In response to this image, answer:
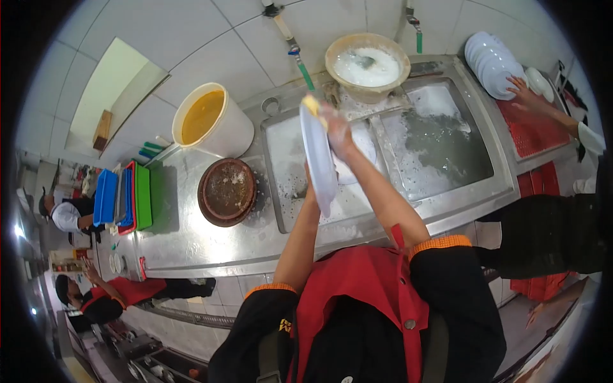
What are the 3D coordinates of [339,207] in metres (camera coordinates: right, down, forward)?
(0.101, 0.031, 0.693)

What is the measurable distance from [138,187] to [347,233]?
3.573 feet

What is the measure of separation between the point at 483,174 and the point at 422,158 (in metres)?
0.292

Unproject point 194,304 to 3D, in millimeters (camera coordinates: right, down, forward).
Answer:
(-1316, 1193, 1695)

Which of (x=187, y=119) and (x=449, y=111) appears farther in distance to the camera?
(x=449, y=111)

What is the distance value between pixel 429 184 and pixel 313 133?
0.564m

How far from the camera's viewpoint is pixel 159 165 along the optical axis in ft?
2.827

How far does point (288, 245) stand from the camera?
0.439 metres

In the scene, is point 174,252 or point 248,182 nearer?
point 248,182

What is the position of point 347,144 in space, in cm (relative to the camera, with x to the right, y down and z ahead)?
(6.9, -10.4, 36.1)

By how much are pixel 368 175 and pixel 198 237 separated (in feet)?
2.473

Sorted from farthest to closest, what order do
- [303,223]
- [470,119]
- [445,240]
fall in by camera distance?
[470,119] → [303,223] → [445,240]

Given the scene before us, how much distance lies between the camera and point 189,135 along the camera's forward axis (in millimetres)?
552

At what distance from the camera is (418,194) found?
25.40 inches

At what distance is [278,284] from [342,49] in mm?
712

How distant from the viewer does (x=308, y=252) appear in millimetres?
446

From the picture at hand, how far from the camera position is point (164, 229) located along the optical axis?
0.818 metres

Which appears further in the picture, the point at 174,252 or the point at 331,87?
the point at 174,252

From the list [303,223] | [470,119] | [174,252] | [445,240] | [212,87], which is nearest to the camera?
[445,240]

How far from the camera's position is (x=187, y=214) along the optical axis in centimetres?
78.4

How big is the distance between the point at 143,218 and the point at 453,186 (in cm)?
147.9

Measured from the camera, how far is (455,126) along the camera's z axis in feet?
2.010

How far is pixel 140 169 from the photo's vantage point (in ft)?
2.594
